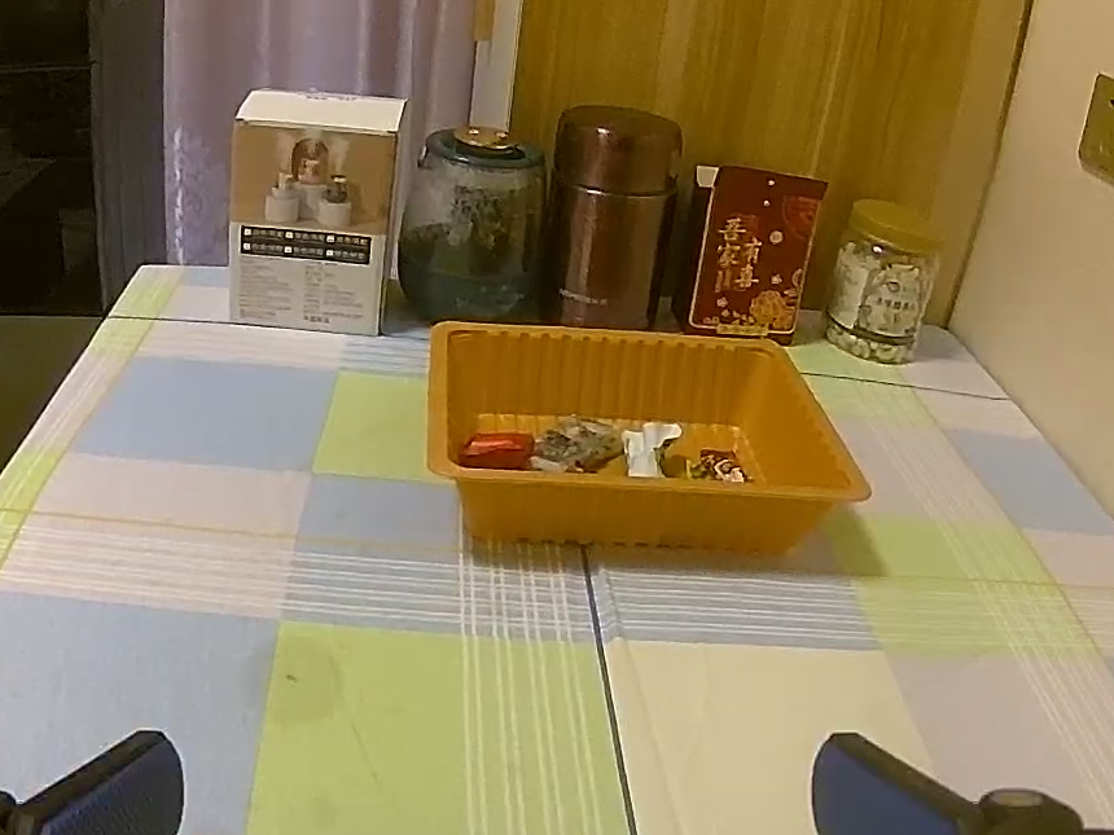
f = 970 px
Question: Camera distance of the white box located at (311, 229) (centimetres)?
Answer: 76.6

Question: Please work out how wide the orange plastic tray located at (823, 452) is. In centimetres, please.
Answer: 27.7

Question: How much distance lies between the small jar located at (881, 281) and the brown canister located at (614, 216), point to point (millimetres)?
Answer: 268

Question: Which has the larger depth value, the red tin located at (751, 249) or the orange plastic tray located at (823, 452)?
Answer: red tin

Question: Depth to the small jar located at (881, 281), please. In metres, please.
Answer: 0.852

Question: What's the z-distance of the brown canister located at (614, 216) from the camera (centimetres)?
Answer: 80.8

